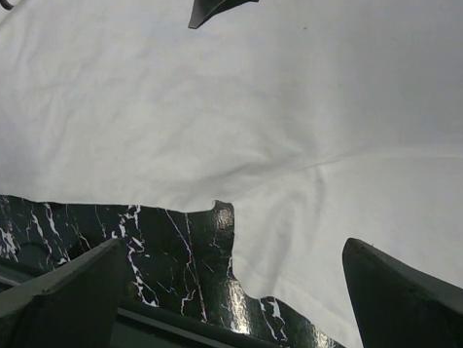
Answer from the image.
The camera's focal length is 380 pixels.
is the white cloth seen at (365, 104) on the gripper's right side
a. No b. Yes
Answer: b
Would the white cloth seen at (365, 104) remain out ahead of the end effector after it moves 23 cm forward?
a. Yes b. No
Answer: b
